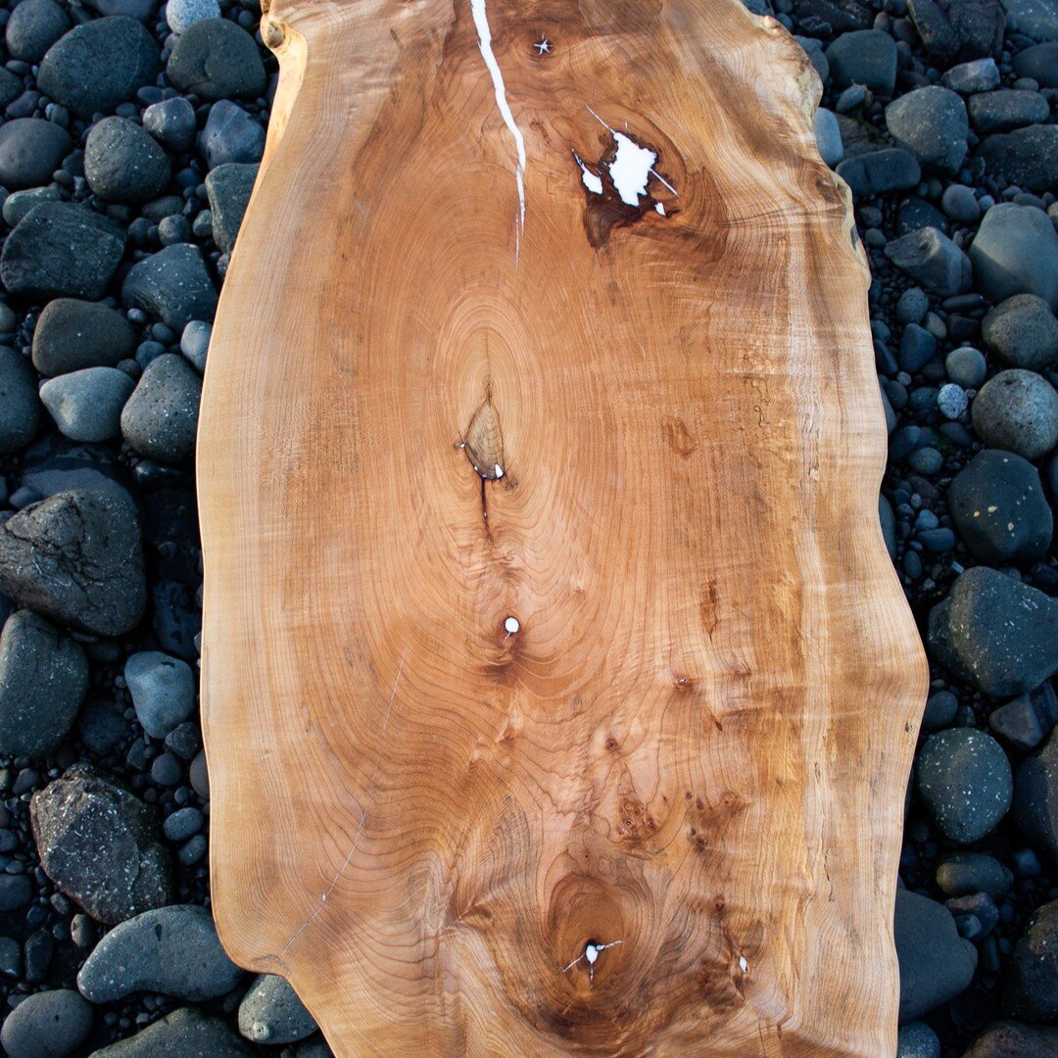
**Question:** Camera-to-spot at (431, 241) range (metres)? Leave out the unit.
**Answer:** 1.4

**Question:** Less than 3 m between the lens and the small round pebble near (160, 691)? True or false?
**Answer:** True.

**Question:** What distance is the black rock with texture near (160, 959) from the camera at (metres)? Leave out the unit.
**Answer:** 1.5

